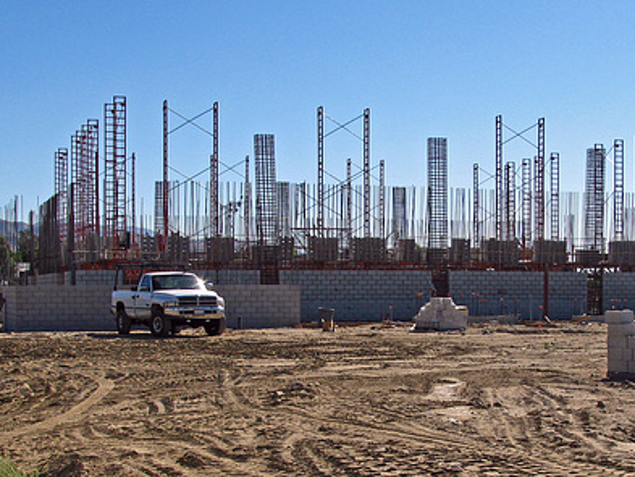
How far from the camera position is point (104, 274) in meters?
28.5

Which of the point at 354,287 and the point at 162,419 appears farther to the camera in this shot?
the point at 354,287

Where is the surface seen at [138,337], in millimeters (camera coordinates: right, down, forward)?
(-4801, 2642, 22536)

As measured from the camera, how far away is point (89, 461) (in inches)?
286

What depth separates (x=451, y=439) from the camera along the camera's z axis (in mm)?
8132

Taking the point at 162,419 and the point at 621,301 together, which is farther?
the point at 621,301

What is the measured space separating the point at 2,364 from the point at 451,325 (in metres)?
14.1

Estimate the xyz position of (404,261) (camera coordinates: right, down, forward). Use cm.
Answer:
(349, 90, 3321)

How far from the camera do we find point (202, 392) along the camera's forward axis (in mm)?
11639

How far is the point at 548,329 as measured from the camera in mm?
26792

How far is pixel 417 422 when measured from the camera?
9.03 metres

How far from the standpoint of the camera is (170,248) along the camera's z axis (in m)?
33.4

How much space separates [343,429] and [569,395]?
409 cm

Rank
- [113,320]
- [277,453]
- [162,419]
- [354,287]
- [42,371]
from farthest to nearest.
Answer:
[354,287] > [113,320] > [42,371] > [162,419] > [277,453]

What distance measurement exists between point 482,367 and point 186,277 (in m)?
10.6

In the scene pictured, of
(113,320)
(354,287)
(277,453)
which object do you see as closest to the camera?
(277,453)

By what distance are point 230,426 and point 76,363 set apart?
7614 mm

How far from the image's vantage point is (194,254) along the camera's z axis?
31.9 meters

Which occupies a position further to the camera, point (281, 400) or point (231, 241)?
point (231, 241)

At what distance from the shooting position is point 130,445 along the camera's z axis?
7.98m

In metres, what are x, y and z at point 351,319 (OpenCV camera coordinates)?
(1.27, 3.01, 31.02)

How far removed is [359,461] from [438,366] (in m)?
8.11

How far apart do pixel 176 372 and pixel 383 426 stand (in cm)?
603
